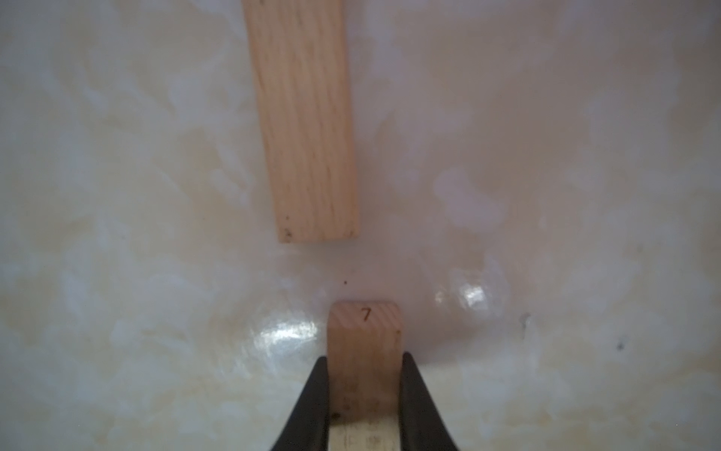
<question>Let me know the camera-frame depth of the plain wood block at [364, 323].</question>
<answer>83 mm</answer>
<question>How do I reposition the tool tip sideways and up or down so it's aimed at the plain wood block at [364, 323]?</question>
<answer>2 mm to the right, 24 mm up</answer>
